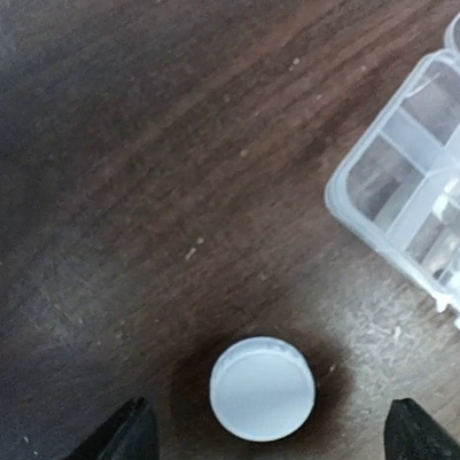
Distance of the white bottle cap at (262, 382) from the lens? Answer in cm. Answer in JSON.

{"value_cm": 10}

